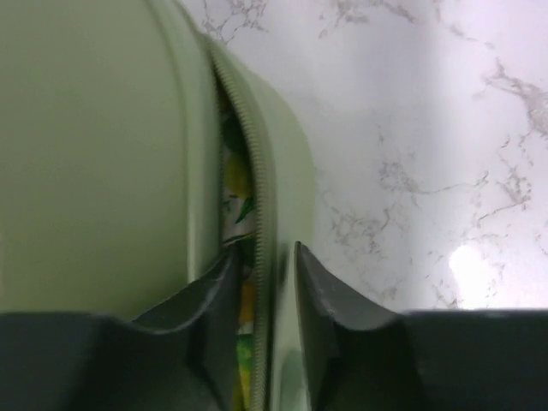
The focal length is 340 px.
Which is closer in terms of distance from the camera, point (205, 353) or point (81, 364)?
point (81, 364)

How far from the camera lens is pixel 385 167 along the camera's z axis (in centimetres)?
21.6

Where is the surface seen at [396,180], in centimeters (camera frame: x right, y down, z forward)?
(7.9, -1.7, 21.4)

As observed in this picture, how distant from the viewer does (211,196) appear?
0.409ft

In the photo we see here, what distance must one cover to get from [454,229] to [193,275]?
16.3cm

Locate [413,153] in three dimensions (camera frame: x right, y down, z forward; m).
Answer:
(0.088, -0.033, 0.208)

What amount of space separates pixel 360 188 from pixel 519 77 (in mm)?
106

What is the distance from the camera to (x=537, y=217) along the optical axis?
184mm

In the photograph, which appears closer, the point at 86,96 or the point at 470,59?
the point at 86,96

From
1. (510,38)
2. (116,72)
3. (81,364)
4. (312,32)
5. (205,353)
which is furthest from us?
(312,32)

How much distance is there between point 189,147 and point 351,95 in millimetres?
145

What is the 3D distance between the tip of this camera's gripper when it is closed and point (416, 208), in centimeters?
11.3

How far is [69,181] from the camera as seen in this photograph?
113mm

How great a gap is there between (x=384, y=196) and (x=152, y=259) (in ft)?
0.51

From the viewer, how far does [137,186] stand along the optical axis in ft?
0.37

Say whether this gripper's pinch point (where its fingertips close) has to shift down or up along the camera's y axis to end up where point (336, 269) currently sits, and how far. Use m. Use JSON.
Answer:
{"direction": "down", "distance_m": 0.024}

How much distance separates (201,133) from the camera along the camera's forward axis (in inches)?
4.59

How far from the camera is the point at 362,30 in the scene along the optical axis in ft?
0.71

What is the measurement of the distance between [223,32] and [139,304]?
8.75 inches

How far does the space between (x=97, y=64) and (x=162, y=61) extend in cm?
2.2

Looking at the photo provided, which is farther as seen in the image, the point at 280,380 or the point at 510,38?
the point at 510,38

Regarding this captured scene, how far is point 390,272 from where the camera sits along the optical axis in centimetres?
22.0

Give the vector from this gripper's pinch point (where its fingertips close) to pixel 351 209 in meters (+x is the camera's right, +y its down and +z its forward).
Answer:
(0.056, -0.019, 0.079)

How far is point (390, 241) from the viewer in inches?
8.61

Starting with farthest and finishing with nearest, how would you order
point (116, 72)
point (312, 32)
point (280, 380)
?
1. point (312, 32)
2. point (280, 380)
3. point (116, 72)

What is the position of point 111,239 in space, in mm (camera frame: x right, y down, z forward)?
(-55, 11, 114)

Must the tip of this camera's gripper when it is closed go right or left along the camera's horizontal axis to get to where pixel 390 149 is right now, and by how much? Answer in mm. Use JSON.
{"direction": "right", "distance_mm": 78}
